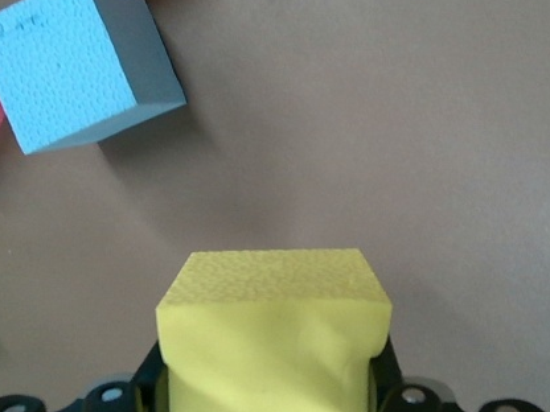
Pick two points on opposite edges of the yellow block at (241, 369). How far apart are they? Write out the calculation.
Actual size ≈ 5.2 cm
Edges: (169, 369), (368, 369)
Apparent size = 368 - 169 = 199 px
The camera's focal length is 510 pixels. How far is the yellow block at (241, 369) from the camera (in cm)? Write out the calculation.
Depth = focal length * actual size / apparent size = 510 * 5.2 / 199 = 13.3 cm
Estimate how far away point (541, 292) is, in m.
0.274
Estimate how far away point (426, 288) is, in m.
0.280
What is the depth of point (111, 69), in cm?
21.5
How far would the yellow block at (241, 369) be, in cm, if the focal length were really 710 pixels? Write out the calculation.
Depth = focal length * actual size / apparent size = 710 * 5.2 / 199 = 18.6 cm
